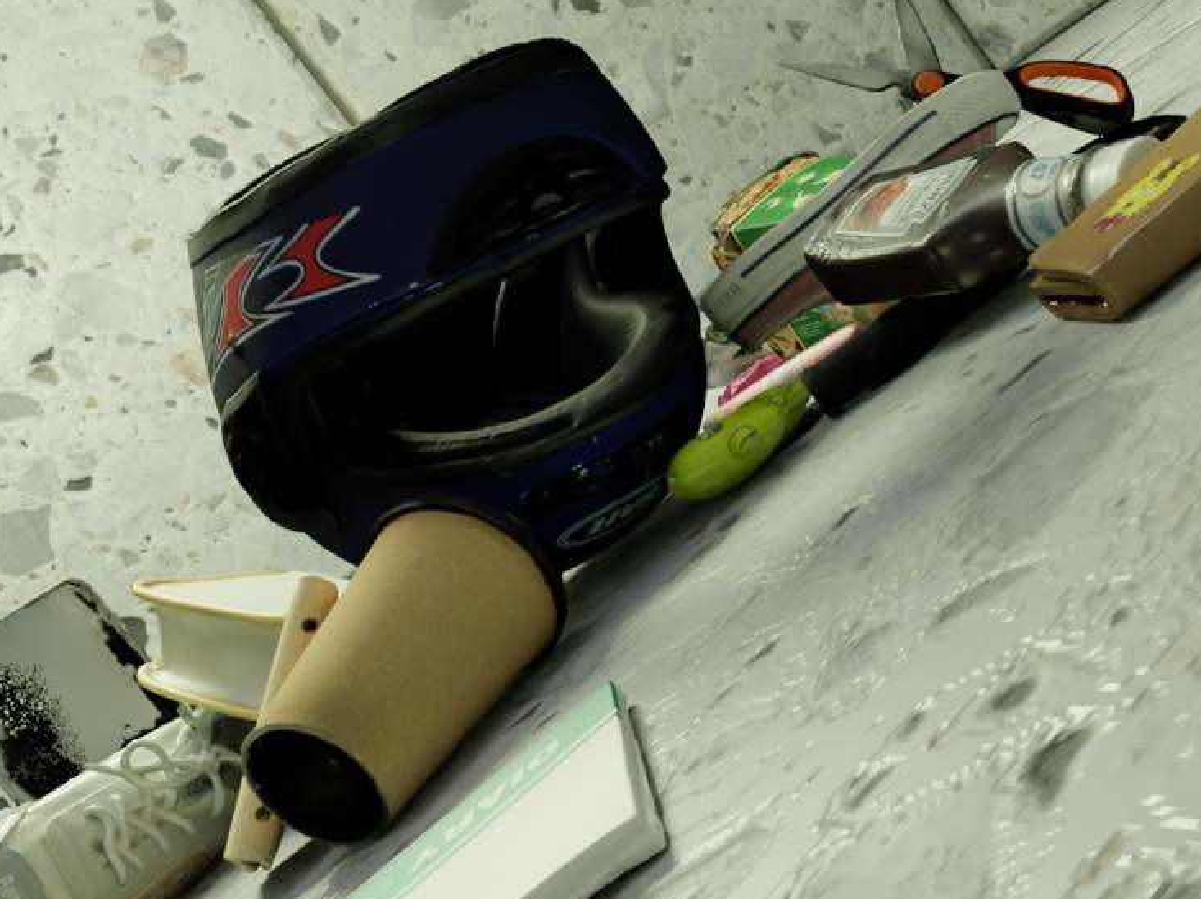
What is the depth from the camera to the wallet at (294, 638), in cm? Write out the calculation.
Opposite edges: (316, 576), (247, 870)
Actual span across the line of sight ≈ 12.8 cm
Span in pixels = √((316 - 247)² + (870 - 576)²) = 302 px
Focal length ≈ 1500 px
Distance from the camera = focal length · actual span / span in pixels = 1500 · 12.8 / 302 = 63.6 cm
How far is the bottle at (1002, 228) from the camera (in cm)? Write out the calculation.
Opposite edges: (806, 246), (1155, 149)
Actual span across the line of sight ≈ 15.8 cm
Span in pixels = √((1155 - 806)² + (246 - 149)²) = 362 px
Distance from the camera = focal length · actual span / span in pixels = 1500 · 15.8 / 362 = 65.5 cm
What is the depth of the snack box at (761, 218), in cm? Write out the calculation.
Opposite edges: (792, 156), (862, 324)
Actual span across the line of sight ≈ 11.8 cm
Span in pixels = √((862 - 792)² + (324 - 156)²) = 182 px
Distance from the camera = focal length · actual span / span in pixels = 1500 · 11.8 / 182 = 97.3 cm
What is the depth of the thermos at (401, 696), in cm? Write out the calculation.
Opposite edges: (514, 536), (270, 810)
Actual span across the line of sight ≈ 14.8 cm
Span in pixels = √((514 - 270)² + (810 - 536)²) = 367 px
Distance from the camera = focal length · actual span / span in pixels = 1500 · 14.8 / 367 = 60.5 cm
